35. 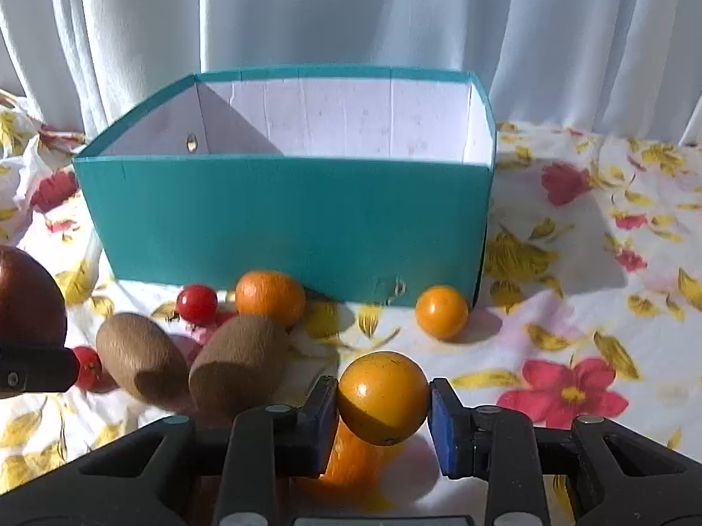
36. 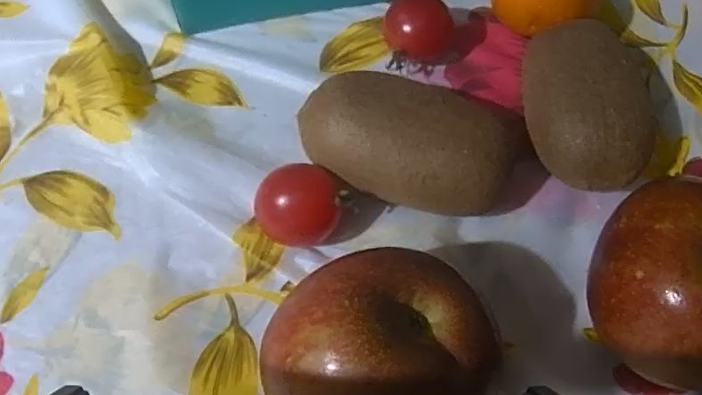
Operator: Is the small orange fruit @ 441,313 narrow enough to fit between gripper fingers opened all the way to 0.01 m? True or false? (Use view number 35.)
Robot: False
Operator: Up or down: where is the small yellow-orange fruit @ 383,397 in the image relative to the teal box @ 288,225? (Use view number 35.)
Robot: down
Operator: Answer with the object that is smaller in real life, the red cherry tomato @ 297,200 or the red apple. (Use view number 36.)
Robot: red cherry tomato
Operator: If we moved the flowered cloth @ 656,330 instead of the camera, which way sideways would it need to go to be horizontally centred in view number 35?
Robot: left
